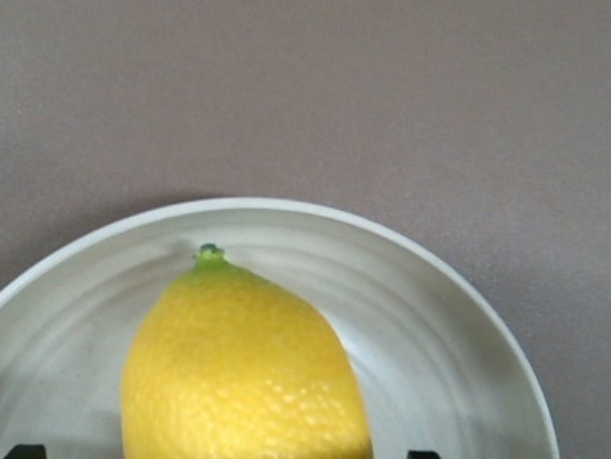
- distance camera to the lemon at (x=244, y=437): 12.8cm
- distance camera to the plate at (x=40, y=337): 16.5cm
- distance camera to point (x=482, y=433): 19.8cm
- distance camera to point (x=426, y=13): 20.6cm
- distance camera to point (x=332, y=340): 15.2cm
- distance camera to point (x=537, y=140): 21.6cm
